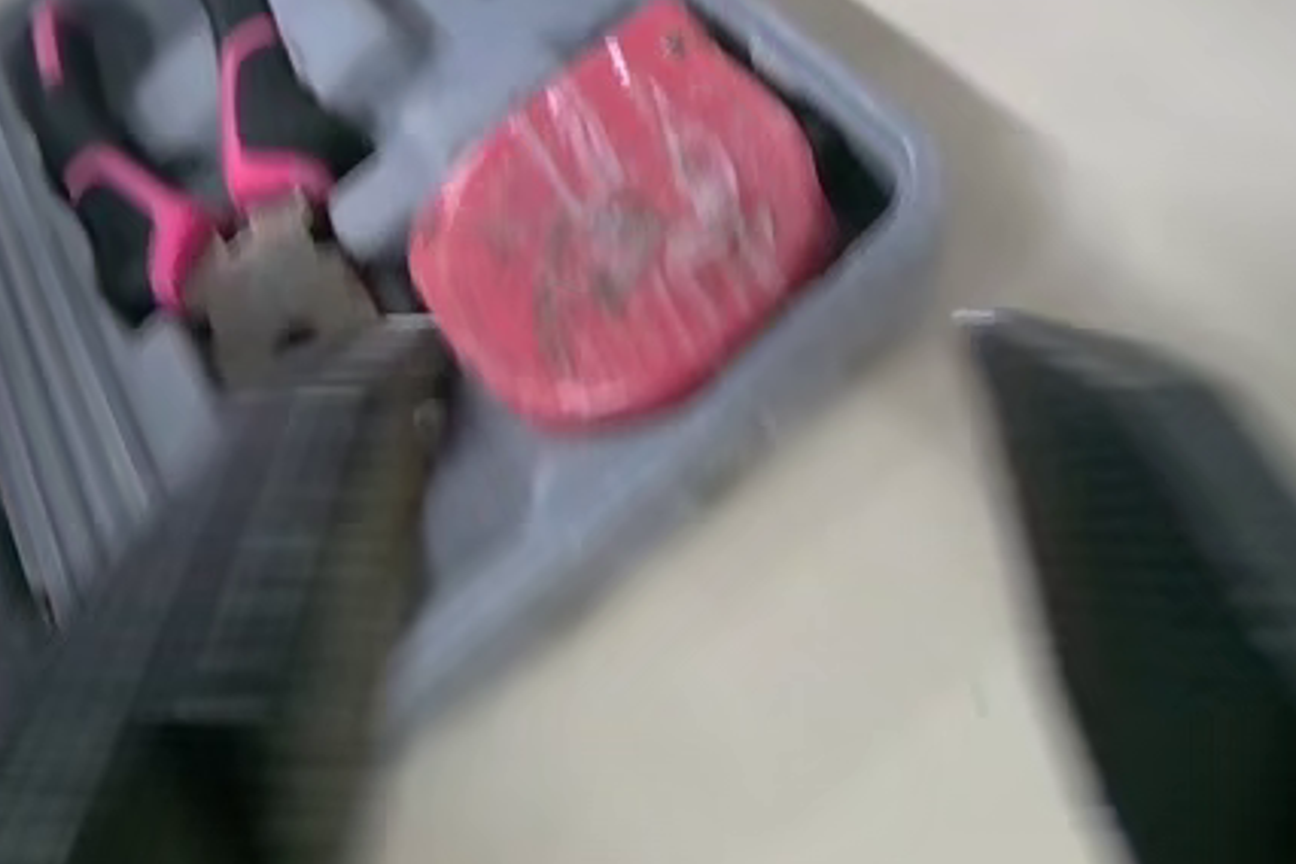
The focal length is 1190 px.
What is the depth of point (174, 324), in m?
0.20
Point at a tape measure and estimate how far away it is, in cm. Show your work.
Pixel: (600, 250)
Edges: (480, 375), (768, 87)
Apparent size = √((768 - 480)² + (375 - 87)²) = 407 px
Real size ≈ 5.7 cm
Distance from the camera = focal length · real size / apparent size = 1190 · 5.7 / 407 = 16.7 cm
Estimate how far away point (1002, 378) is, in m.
0.10
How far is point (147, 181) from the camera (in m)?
0.22
